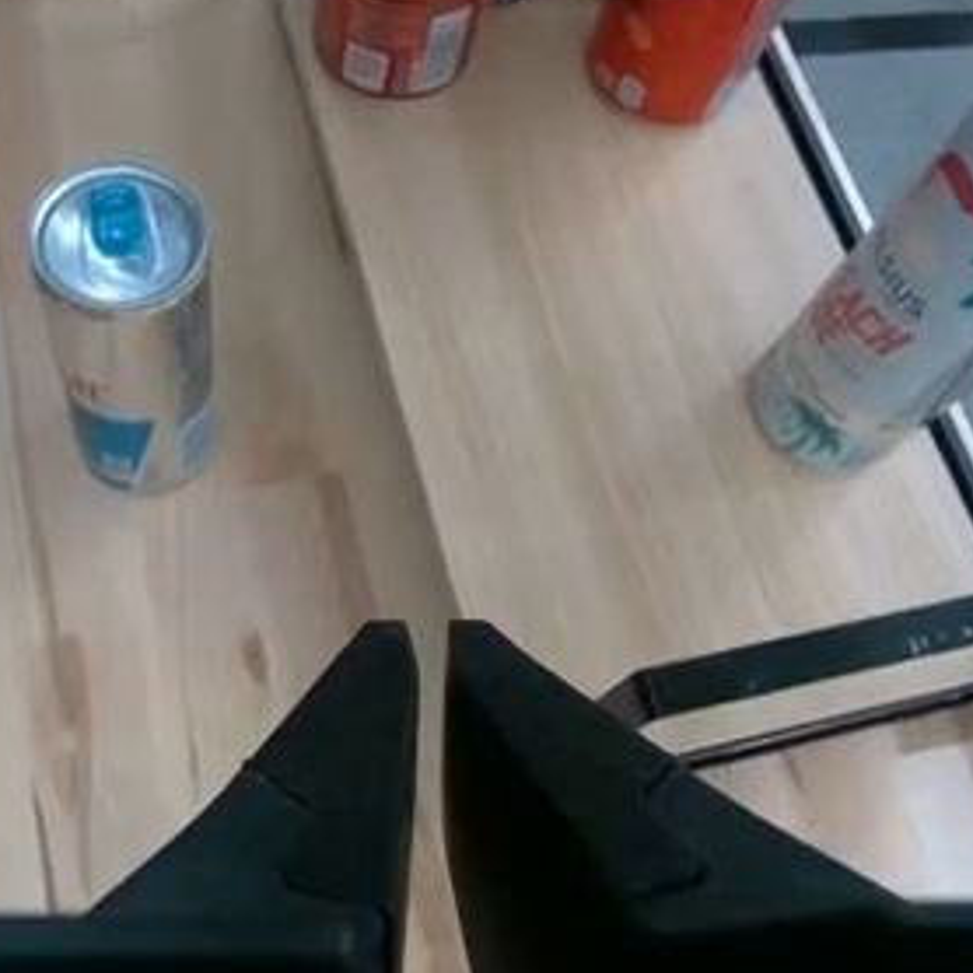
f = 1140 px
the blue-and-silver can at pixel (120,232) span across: 48mm
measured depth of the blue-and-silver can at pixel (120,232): 326mm
